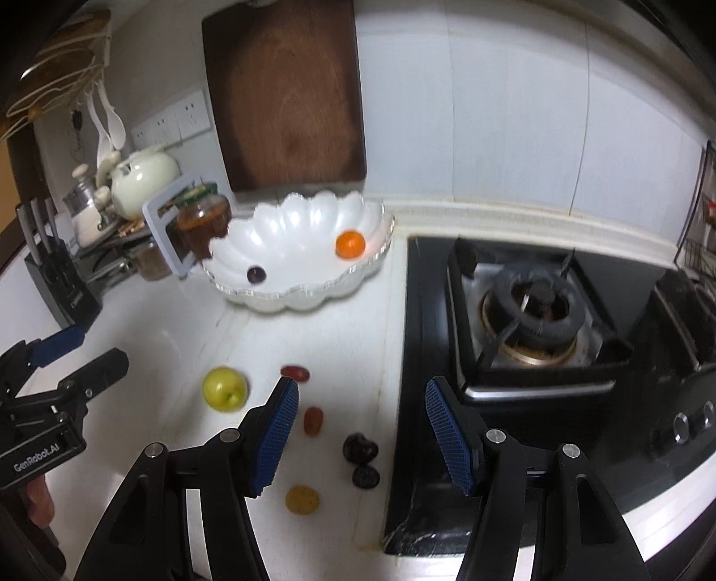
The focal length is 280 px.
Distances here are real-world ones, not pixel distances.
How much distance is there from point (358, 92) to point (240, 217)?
1.148 feet

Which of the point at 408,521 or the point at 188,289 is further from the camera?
the point at 188,289

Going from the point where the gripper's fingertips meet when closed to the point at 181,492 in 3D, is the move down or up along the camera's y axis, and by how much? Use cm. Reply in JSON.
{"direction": "down", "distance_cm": 1.9}

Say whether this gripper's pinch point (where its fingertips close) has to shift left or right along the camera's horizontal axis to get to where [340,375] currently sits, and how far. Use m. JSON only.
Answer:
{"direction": "left", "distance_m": 0.023}

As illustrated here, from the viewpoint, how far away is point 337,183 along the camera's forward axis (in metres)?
0.46

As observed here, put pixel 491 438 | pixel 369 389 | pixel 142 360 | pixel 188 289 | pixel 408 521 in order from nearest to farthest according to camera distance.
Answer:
pixel 491 438
pixel 408 521
pixel 369 389
pixel 142 360
pixel 188 289

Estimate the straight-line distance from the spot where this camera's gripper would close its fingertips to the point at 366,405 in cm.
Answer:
13.6

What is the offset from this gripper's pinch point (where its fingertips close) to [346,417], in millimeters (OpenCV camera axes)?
(-16, 67, 116)

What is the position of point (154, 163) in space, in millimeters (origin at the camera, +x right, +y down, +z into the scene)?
(-387, -269, 352)

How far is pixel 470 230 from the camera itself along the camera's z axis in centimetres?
46.3

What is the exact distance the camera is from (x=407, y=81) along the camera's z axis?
12.50 inches

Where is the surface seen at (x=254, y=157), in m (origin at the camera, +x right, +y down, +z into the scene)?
(-0.191, -0.267, 0.414)

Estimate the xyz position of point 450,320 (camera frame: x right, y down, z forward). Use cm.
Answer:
(10.3, 1.5, 31.0)

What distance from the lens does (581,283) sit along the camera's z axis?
0.28m

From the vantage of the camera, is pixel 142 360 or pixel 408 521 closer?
pixel 408 521

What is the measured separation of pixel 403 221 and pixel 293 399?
44.1cm

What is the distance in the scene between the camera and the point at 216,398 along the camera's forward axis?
0.751ft

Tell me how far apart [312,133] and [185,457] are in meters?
0.45

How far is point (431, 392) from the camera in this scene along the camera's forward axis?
107 mm

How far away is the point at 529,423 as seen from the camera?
0.21 m

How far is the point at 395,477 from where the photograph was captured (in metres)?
0.19

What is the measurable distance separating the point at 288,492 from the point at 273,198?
505 millimetres

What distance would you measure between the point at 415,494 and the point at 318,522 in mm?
83

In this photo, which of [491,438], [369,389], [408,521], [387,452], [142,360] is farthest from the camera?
[142,360]

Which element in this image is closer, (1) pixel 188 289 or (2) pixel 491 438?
(2) pixel 491 438

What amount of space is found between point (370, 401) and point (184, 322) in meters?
0.31

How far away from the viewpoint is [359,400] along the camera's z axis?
0.26 meters
